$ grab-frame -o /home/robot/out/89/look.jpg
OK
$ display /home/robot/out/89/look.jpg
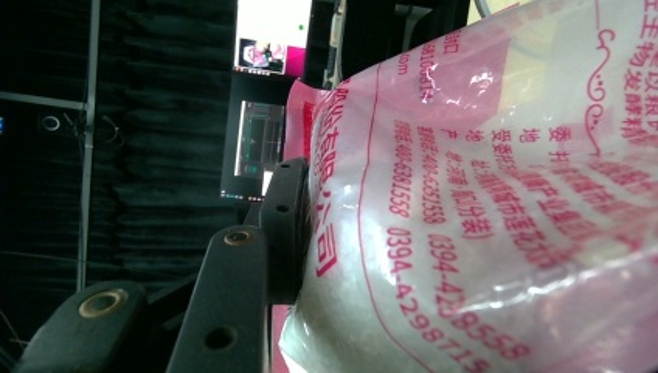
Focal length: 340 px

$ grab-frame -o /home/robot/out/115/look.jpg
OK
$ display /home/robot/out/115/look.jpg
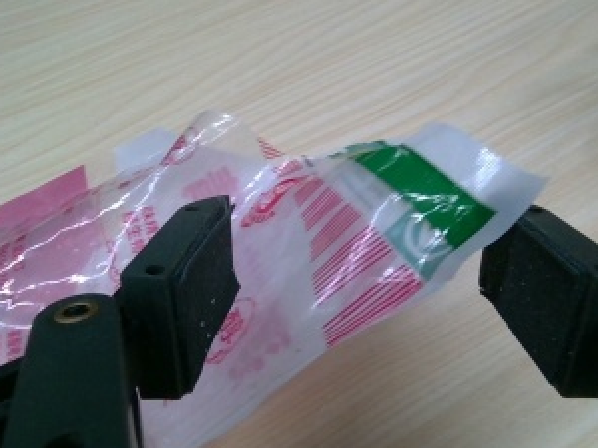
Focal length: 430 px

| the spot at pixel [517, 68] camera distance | 0.23 meters |
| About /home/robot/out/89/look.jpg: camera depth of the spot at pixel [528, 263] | 0.07 meters |
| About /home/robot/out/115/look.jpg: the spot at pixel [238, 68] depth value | 0.27 meters |
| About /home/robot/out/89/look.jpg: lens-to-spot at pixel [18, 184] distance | 2.37 meters |
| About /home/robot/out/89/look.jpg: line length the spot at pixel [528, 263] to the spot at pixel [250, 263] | 0.06 meters |
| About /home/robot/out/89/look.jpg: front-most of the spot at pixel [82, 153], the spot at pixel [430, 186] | The spot at pixel [430, 186] |
